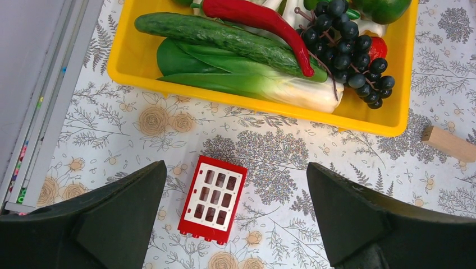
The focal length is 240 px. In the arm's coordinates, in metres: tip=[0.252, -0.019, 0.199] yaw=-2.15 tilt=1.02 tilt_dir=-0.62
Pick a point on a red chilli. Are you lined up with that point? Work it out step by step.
Red chilli: pixel (238, 11)
Going straight down, the gripper lands at: (228, 170)
Error right in the picture ≈ 0.008 m
Error up in the picture ≈ 0.180 m
Picture right, in the arm's axes = (cos(yaw), sin(yaw)) = (cos(-2.15), sin(-2.15)) = (-0.547, -0.837)
Picture up, in the arm's axes = (-sin(yaw), cos(yaw)) = (0.837, -0.547)
Move = error right × picture right + error up × picture up = 0.008 × (-0.547, -0.837) + 0.180 × (0.837, -0.547) = (0.146, -0.105) m
Target = tip + move = (0.252, -0.019) + (0.146, -0.105) = (0.398, -0.124) m
Length of the move = √(0.146² + (-0.105)²) = 0.180 m
Lined up (within 0.02 m)? 0.180 ≥ 0.02, so no
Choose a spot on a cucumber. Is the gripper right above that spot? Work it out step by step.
Cucumber: pixel (189, 28)
Going straight down, the gripper lands at: (228, 170)
Error right in the picture ≈ -0.045 m
Error up in the picture ≈ 0.150 m
Picture right, in the arm's axes = (cos(yaw), sin(yaw)) = (cos(-2.15), sin(-2.15)) = (-0.547, -0.837)
Picture up, in the arm's axes = (-sin(yaw), cos(yaw)) = (0.837, -0.547)
Move = error right × picture right + error up × picture up = -0.045 × (-0.547, -0.837) + 0.150 × (0.837, -0.547) = (0.150, -0.044) m
Target = tip + move = (0.252, -0.019) + (0.150, -0.044) = (0.402, -0.063) m
Length of the move = √(0.150² + (-0.044)²) = 0.156 m
Lined up (within 0.02 m)? 0.156 ≥ 0.02, so no
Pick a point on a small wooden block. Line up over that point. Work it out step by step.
Small wooden block: pixel (436, 138)
Going straight down, the gripper lands at: (228, 170)
Error right in the picture ≈ 0.304 m
Error up in the picture ≈ 0.048 m
Picture right, in the arm's axes = (cos(yaw), sin(yaw)) = (cos(-2.15), sin(-2.15)) = (-0.547, -0.837)
Picture up, in the arm's axes = (-sin(yaw), cos(yaw)) = (0.837, -0.547)
Move = error right × picture right + error up × picture up = 0.304 × (-0.547, -0.837) + 0.048 × (0.837, -0.547) = (-0.126, -0.281) m
Target = tip + move = (0.252, -0.019) + (-0.126, -0.281) = (0.126, -0.300) m
Length of the move = √((-0.126)² + (-0.281)²) = 0.308 m
Lined up already (within 0.02 m)? 0.308 ≥ 0.02, so no
